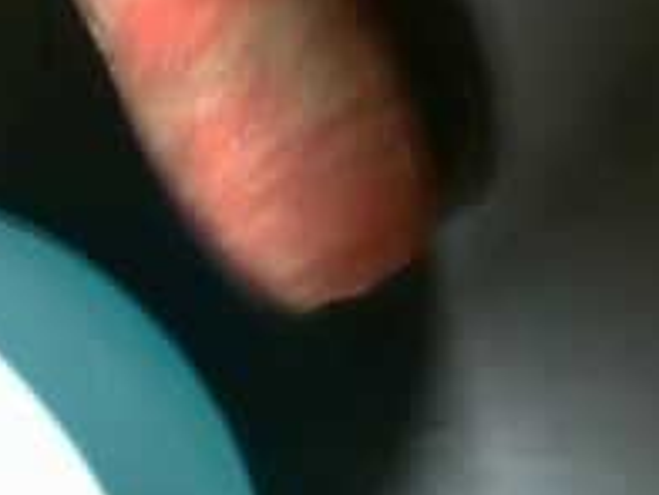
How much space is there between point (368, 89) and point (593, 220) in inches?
1.27

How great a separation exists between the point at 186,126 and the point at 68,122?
38 millimetres

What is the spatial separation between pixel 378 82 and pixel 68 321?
0.141 ft

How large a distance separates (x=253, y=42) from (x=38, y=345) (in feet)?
0.122

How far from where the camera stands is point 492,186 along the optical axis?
12.6 centimetres

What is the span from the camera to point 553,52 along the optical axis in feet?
0.399

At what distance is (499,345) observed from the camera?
0.424ft

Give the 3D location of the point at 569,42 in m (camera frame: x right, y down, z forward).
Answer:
(0.026, -0.022, 0.121)

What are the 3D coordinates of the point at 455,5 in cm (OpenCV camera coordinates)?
(1.4, -2.6, 12.4)

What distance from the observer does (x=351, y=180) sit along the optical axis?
108mm

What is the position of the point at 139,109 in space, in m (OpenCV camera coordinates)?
(-0.020, -0.014, 0.113)

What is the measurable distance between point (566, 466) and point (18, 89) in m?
0.084

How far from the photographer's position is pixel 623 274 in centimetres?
12.3

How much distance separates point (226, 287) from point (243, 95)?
0.126 ft

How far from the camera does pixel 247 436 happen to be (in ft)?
0.466

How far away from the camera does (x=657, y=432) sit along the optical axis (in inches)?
4.93

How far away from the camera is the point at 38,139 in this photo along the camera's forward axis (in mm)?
143

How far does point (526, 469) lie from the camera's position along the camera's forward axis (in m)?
0.131
